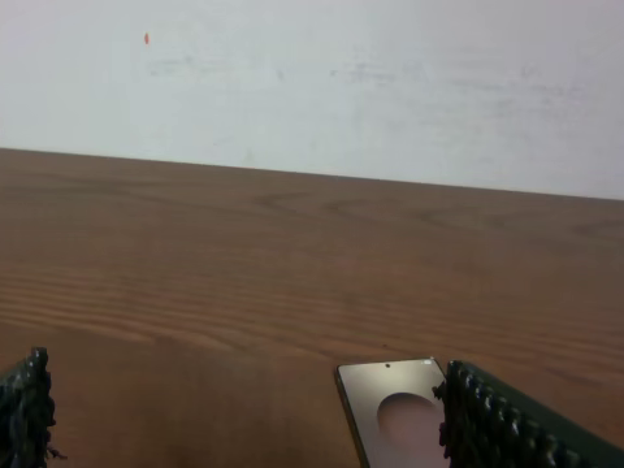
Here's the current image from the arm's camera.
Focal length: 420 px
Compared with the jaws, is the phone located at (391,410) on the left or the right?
right

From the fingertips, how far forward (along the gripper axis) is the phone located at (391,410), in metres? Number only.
0.128

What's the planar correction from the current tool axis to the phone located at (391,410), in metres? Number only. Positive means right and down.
0.089, 0.155

